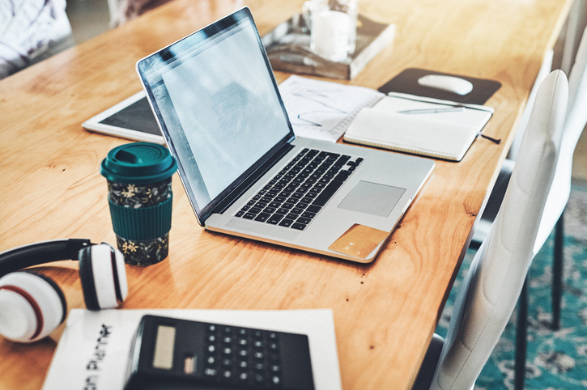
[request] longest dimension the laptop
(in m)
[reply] 0.42
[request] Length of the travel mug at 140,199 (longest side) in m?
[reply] 0.14
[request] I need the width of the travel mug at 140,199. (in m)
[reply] 0.08
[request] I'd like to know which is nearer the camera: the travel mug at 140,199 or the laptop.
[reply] travel mug
